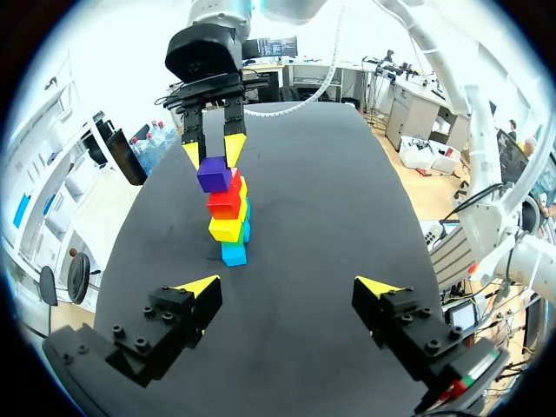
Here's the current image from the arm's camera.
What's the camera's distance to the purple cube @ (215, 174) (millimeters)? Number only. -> 175
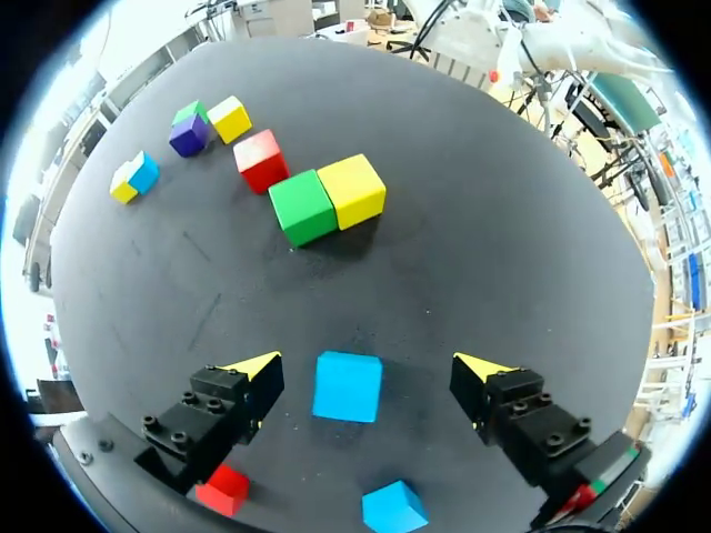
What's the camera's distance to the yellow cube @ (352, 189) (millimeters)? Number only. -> 124
